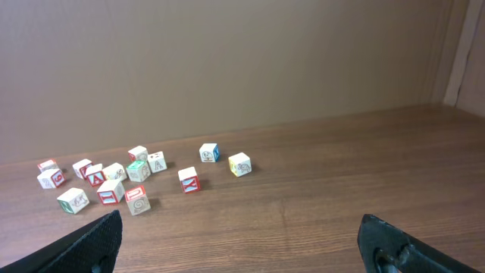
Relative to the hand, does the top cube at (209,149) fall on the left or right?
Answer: Left, that's it.
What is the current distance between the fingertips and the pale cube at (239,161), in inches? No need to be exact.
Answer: Approximately 14in.
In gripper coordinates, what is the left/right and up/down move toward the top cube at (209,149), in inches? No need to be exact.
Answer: Go 3in to the left and 6in down.
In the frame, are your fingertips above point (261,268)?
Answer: Yes.
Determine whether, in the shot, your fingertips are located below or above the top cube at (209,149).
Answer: In the shot, the fingertips are below the top cube at (209,149).
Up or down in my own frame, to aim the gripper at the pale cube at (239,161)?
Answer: The gripper should go down.
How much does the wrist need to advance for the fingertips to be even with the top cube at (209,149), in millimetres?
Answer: 379mm along the approach axis.
